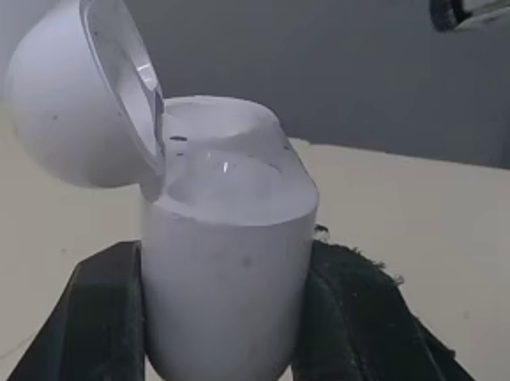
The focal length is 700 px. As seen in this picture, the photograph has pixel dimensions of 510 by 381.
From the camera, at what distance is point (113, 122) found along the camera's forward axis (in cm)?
7.1

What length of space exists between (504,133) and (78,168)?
0.813 metres

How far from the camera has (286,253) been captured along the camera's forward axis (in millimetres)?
79

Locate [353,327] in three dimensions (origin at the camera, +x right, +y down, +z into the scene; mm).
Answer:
(10, 14, 73)

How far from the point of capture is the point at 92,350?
68 millimetres

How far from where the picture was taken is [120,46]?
0.078 m

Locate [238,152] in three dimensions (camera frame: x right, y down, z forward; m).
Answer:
(-0.002, -0.004, 0.081)

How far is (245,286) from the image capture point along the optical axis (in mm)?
78

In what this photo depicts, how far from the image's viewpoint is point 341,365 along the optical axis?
0.071 metres

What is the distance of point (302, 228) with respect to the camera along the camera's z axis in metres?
0.080

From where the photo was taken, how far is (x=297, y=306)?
84 millimetres

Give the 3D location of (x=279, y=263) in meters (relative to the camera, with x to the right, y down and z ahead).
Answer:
(0.003, 0.008, 0.079)

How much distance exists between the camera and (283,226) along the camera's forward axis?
0.077m

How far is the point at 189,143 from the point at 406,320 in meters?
0.031
